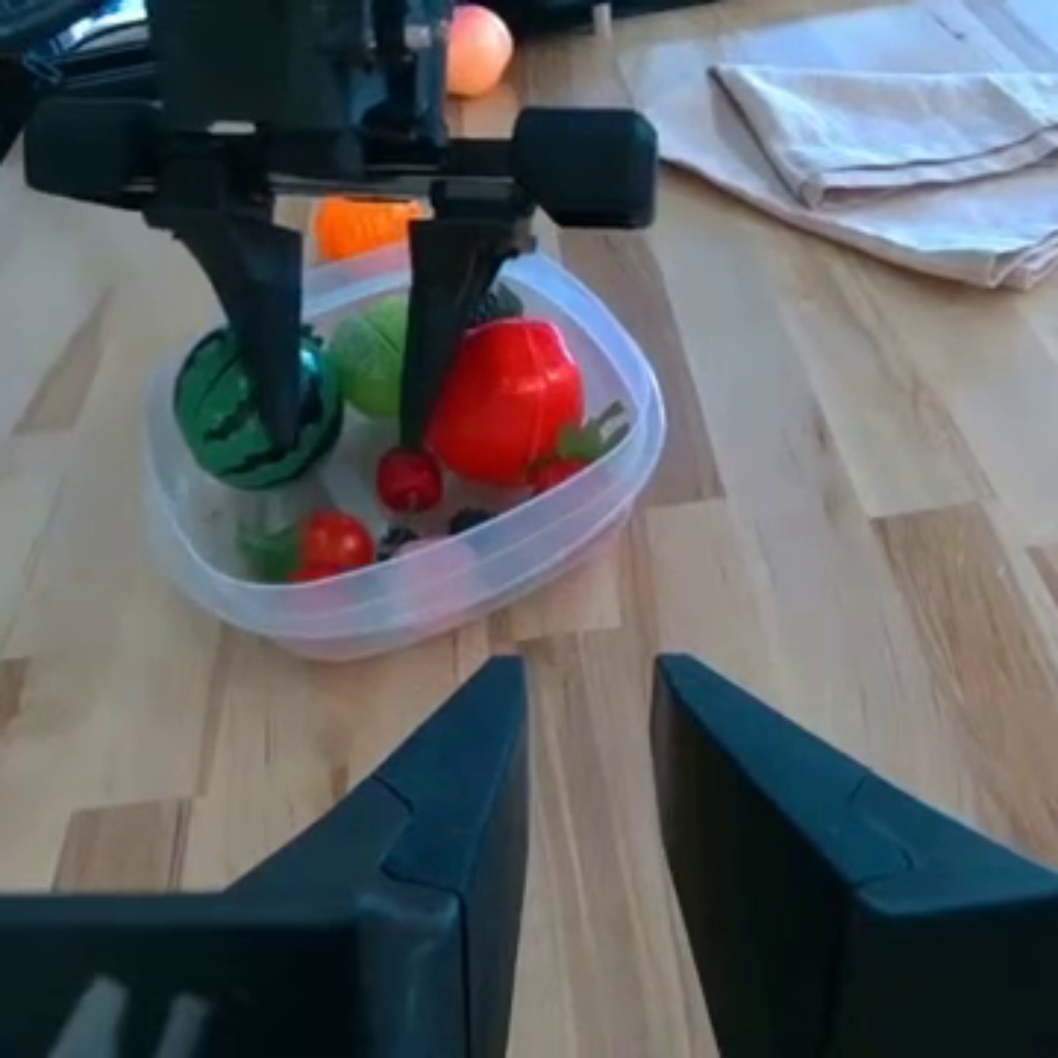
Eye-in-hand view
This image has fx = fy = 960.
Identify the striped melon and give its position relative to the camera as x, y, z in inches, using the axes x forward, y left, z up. (12.1, 3.3, 1.6)
